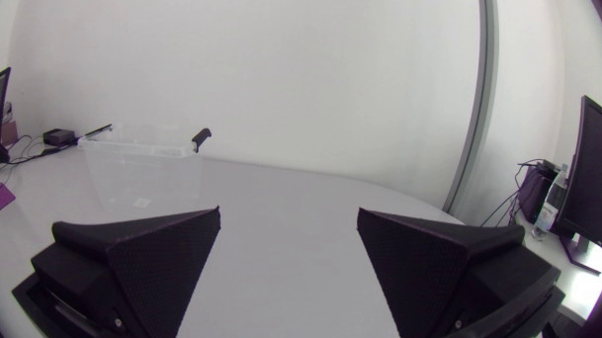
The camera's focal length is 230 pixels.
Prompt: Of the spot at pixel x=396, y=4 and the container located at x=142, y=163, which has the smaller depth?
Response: That's the container located at x=142, y=163.

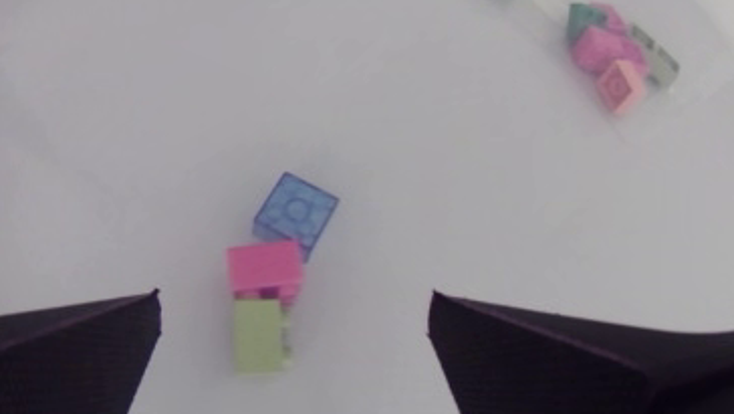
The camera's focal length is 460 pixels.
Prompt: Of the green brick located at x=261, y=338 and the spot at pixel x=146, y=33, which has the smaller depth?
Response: That's the green brick located at x=261, y=338.

